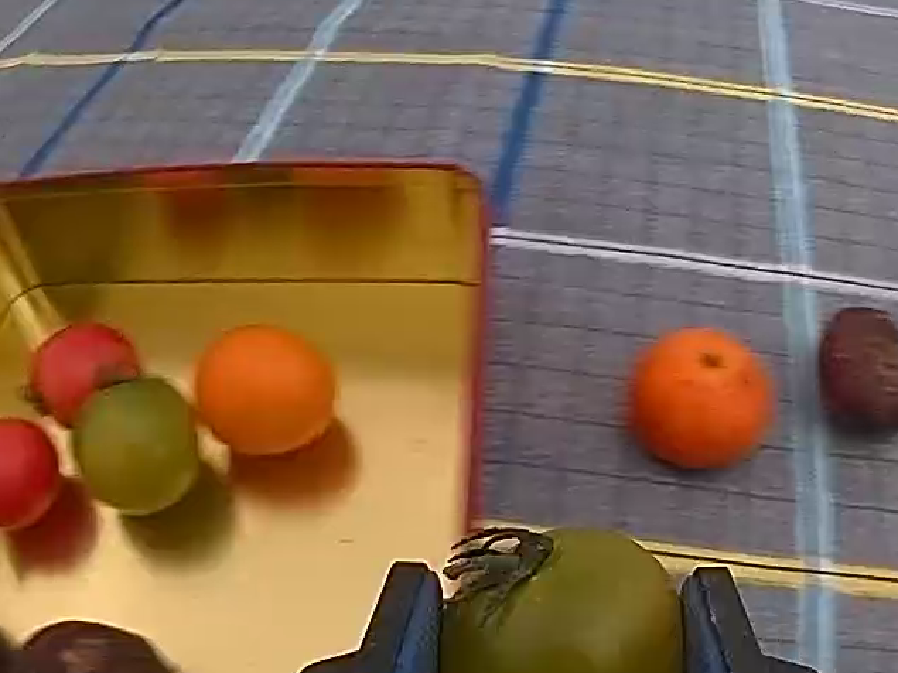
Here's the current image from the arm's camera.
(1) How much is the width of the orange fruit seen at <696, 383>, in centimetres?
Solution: about 3.7 cm
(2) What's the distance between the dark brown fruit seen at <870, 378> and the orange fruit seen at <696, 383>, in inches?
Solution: about 2.0 in
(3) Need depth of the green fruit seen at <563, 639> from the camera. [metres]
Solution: about 0.108 m
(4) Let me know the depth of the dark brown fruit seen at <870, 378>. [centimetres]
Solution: about 22.7 cm
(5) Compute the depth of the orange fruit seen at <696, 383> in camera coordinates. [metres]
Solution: about 0.218 m
